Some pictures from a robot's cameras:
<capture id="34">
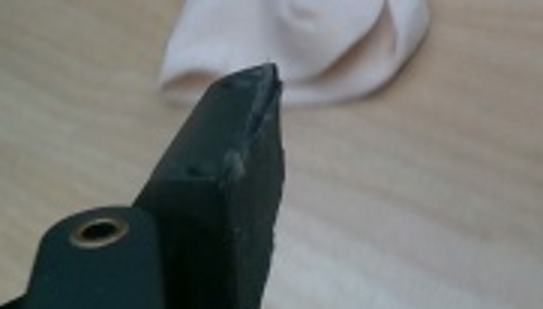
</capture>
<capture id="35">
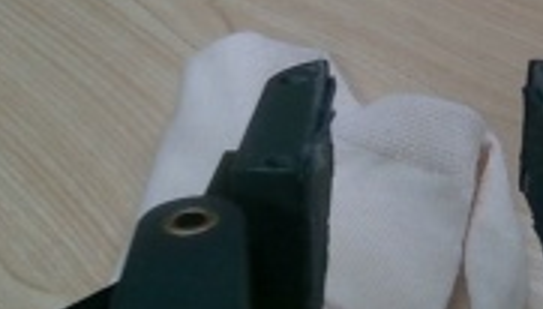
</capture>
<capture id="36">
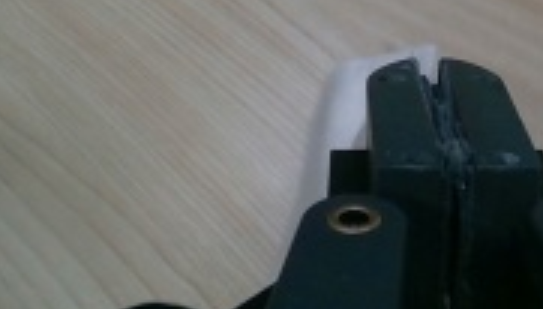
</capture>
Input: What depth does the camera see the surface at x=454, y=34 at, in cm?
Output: 21.3
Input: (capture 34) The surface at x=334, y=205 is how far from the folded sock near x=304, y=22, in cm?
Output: 6.2
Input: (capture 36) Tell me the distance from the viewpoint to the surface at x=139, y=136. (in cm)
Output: 23.2
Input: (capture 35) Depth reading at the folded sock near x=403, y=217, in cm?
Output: 13.9
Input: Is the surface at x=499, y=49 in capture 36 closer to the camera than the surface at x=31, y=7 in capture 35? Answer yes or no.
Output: Yes
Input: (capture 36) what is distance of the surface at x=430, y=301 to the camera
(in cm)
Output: 8.1
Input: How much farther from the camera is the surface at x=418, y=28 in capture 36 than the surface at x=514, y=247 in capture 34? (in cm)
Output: 4.6
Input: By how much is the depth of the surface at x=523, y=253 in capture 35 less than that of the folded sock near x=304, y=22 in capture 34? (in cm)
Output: 8.0
